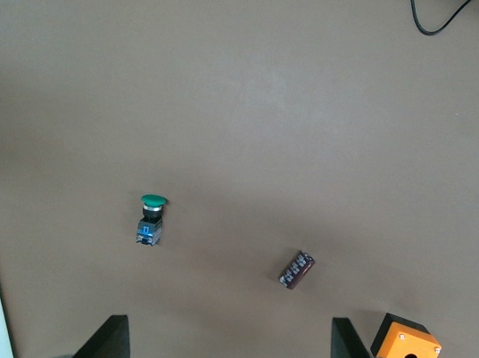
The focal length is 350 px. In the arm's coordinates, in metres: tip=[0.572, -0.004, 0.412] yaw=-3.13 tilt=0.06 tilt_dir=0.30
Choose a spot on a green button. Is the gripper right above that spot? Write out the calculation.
Green button: at (152, 199)
Going straight down, the gripper lands at: (262, 203)
Offset right in the picture ≈ -0.176 m
Offset up in the picture ≈ 0.010 m
Picture right, in the arm's axes = (cos(yaw), sin(yaw)) = (cos(-3.13), sin(-3.13)) = (-1.000, -0.012)
Picture up, in the arm's axes = (-sin(yaw), cos(yaw)) = (0.012, -1.000)
Move = offset right · picture right + offset up · picture up = -0.176 · (-1.000, -0.012) + 0.010 · (0.012, -1.000) = (0.176, -0.008) m
Target = tip + move = (0.572, -0.004) + (0.176, -0.008) = (0.748, -0.012) m
Distance to move = √(0.176² + (-0.008)²) = 0.176 m
Lined up (within 0.02 m)? 0.176 ≥ 0.02, so no
